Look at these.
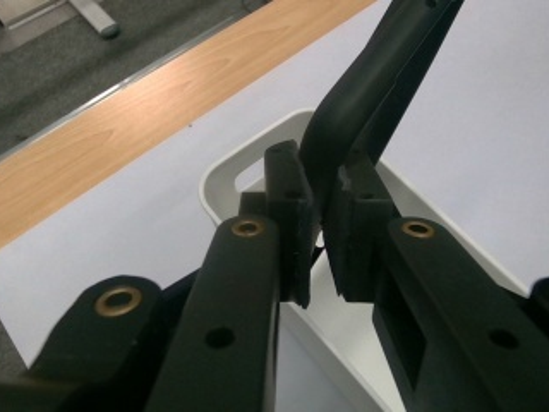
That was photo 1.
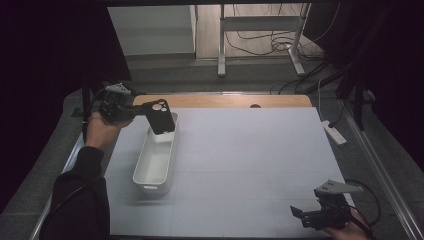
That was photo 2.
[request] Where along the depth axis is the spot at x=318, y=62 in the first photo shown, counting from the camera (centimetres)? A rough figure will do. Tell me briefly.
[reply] The depth is 37 cm.
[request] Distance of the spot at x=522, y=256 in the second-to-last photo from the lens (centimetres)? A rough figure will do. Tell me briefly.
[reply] Close to 28 cm.
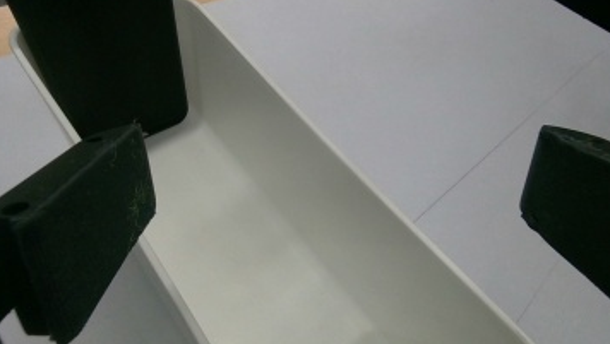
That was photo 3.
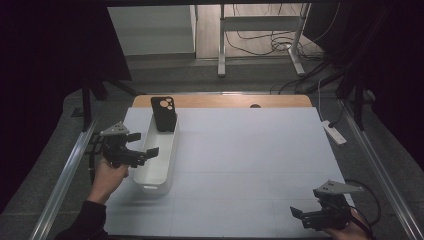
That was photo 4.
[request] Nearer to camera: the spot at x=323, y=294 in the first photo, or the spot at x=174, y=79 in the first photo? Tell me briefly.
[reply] That would be the spot at x=323, y=294 in the first photo.
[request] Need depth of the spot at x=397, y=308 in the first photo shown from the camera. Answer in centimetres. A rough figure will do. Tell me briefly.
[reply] Around 8 cm.
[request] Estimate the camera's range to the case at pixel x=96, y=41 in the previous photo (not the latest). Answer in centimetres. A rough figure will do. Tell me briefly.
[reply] Depth: 21 cm.
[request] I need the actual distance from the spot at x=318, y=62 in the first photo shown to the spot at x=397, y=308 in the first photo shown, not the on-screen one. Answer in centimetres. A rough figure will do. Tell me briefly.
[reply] About 34 cm apart.
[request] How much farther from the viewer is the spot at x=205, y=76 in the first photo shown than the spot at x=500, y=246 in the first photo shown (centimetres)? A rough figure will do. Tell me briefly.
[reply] The spot at x=205, y=76 in the first photo shown is 11 cm farther back.
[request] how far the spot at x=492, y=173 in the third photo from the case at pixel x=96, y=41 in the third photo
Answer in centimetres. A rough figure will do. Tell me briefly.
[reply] They're about 31 cm apart.
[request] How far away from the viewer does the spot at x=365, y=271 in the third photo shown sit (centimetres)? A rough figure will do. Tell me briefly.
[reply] The depth is 20 cm.
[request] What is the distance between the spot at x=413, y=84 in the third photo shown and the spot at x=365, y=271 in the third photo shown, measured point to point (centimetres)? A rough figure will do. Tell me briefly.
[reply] Looks like 23 cm.
